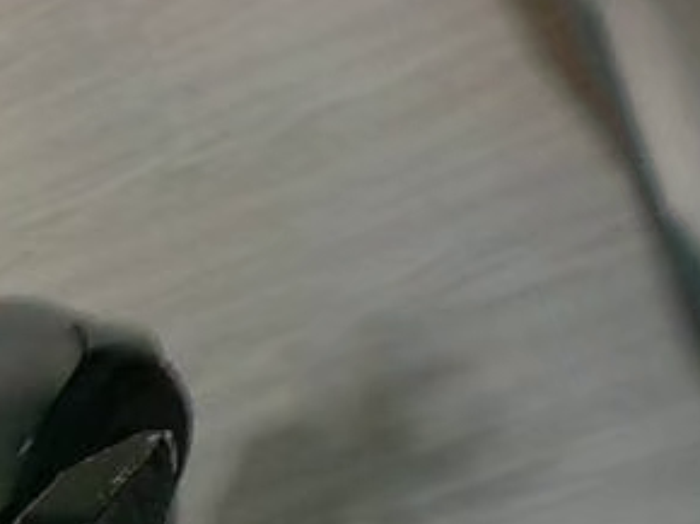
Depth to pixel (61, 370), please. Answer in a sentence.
From the look of it, pixel (61, 370) is 13 inches from the camera.

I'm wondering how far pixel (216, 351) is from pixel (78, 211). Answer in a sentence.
The actual distance between pixel (78, 211) and pixel (216, 351) is close to 7 inches.

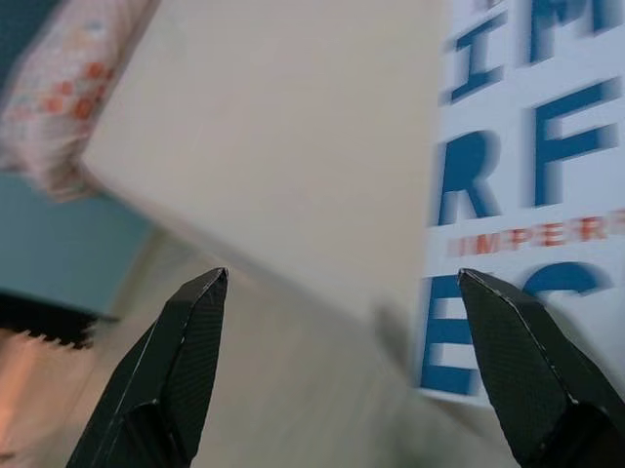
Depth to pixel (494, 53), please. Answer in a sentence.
From the look of it, pixel (494, 53) is 6 inches from the camera.

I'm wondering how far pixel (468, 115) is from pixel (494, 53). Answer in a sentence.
The actual distance between pixel (494, 53) and pixel (468, 115) is close to 1 inch.

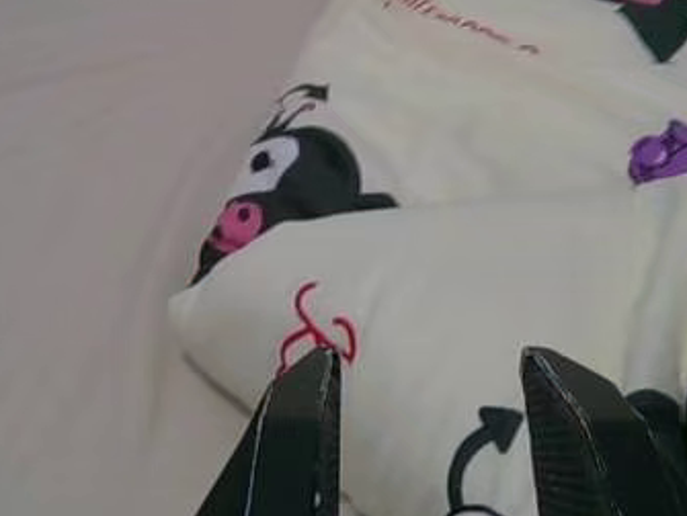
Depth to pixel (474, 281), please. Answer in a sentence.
From the look of it, pixel (474, 281) is 16 inches from the camera.

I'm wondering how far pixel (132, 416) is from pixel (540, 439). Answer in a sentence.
The actual distance between pixel (540, 439) and pixel (132, 416) is close to 16 inches.

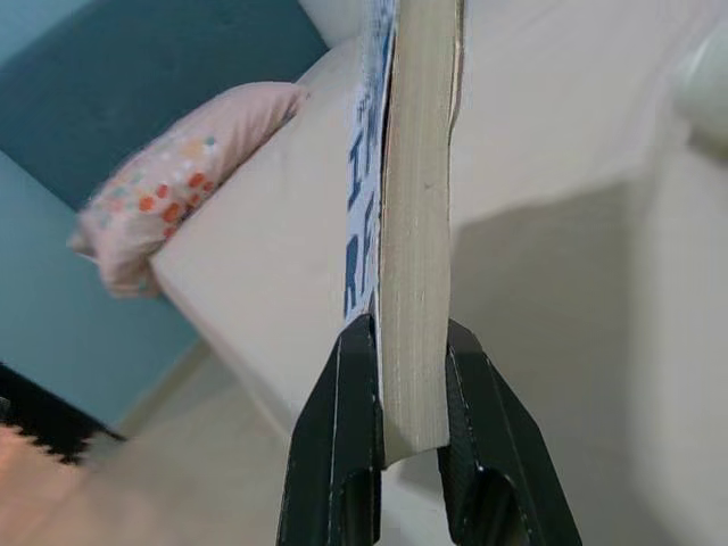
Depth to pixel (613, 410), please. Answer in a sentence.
From the look of it, pixel (613, 410) is 7 inches from the camera.

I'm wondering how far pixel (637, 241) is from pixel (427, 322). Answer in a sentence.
The actual distance between pixel (427, 322) and pixel (637, 241) is close to 8 inches.

